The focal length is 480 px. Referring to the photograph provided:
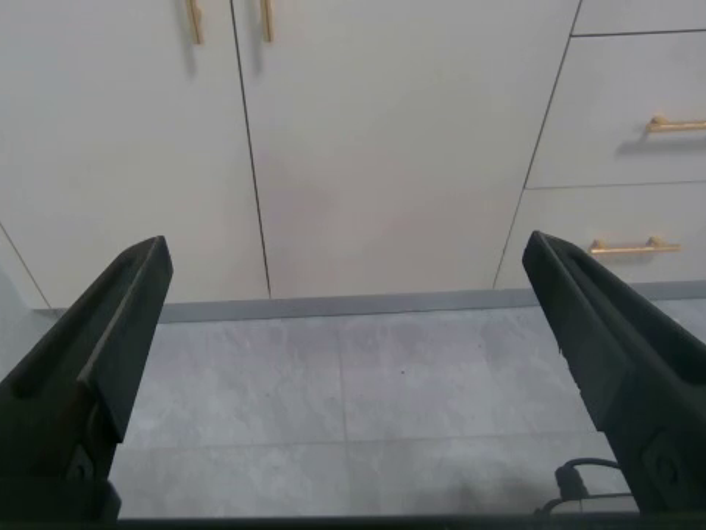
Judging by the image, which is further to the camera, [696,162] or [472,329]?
[472,329]

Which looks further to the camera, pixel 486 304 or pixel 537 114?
pixel 486 304

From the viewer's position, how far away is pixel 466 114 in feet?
2.217

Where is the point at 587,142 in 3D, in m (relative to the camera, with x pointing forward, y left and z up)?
(0.732, -0.344, 0.181)

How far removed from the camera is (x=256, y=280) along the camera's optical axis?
0.858 metres

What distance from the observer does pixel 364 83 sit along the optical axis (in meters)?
0.630

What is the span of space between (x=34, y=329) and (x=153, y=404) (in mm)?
271

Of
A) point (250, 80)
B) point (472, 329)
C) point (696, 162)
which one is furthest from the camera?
point (472, 329)

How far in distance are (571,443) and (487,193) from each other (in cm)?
44.0

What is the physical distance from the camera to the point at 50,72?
1.877ft

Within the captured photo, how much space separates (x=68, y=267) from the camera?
0.783m

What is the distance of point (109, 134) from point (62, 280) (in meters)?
0.318

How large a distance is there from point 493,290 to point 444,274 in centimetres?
17.2

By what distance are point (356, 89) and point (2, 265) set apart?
0.656 meters

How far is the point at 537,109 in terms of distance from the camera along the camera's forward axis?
683 mm

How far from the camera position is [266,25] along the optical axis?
0.557 metres

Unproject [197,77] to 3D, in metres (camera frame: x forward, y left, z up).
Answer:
(0.600, 0.201, 0.241)

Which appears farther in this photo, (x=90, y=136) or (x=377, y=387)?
(x=377, y=387)

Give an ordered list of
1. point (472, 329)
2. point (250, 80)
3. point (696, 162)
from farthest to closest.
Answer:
point (472, 329) → point (696, 162) → point (250, 80)

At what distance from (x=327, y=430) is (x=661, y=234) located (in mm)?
685

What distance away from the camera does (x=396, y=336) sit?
975mm

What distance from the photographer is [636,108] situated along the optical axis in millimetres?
704

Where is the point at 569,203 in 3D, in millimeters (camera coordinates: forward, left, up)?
(809, -352, 100)
